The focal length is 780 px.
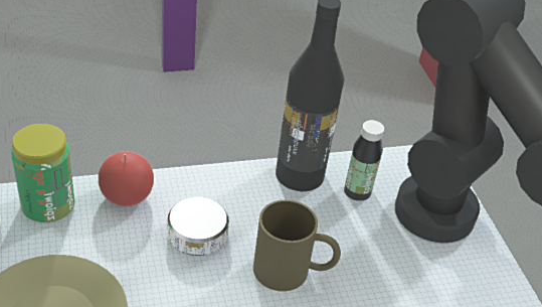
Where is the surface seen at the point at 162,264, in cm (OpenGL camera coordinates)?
(-14.7, -14.9, -104.4)

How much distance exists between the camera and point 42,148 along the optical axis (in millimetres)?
1006

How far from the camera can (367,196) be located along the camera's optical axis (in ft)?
3.85

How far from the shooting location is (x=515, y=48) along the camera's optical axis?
941 mm

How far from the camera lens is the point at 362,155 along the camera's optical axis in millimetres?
1115

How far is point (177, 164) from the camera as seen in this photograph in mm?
2371

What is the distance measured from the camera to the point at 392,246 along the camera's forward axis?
111.1 cm

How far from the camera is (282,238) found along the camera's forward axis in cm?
106.7

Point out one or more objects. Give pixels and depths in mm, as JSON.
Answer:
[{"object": "jar", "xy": [43, 172], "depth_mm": 1009}, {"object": "bottle", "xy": [312, 105], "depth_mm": 1066}, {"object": "can", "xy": [197, 226], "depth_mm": 1053}]

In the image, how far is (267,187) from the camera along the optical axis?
1.17 m
